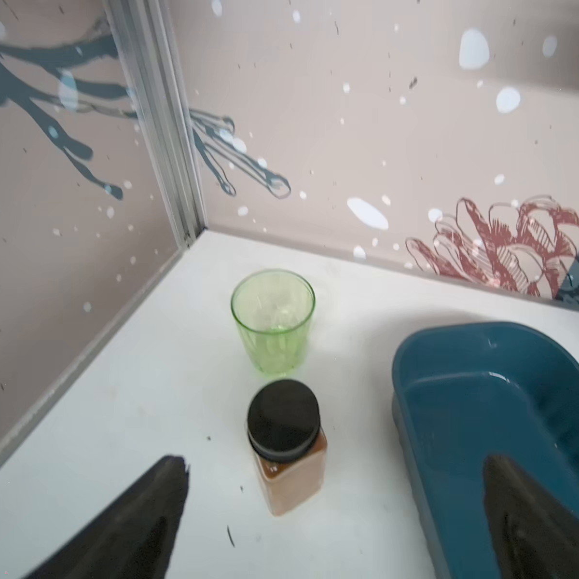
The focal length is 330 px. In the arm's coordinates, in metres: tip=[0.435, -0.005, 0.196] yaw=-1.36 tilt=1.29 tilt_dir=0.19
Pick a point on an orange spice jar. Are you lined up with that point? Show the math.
Orange spice jar: pixel (288, 439)
Spot straight below the gripper: (311, 575)
Offset right in the image ≈ -0.020 m
Offset up in the image ≈ 0.041 m
Image right, in the arm's axes = (cos(yaw), sin(yaw)) = (cos(-1.36), sin(-1.36)) = (0.209, -0.978)
Image up, in the arm's axes = (-sin(yaw), cos(yaw)) = (0.978, 0.209)
Move = offset right × image right + offset up × image up = -0.020 × (0.209, -0.978) + 0.041 × (0.978, 0.209) = (0.036, 0.028) m
Target = tip + move = (0.435, -0.005) + (0.036, 0.028) = (0.471, 0.023) m
Length of the move = √(0.036² + 0.028²) = 0.046 m
Lined up (within 0.02 m)? 0.046 ≥ 0.02, so no
